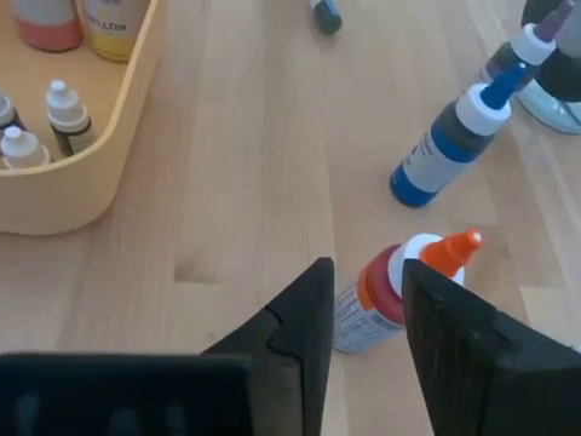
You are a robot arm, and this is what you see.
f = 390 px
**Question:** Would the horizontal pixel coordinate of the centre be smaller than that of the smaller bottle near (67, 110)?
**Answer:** No

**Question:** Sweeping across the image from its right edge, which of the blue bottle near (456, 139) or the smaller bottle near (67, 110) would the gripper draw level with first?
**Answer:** The blue bottle

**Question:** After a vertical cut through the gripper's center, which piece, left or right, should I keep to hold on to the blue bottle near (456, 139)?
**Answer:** Right

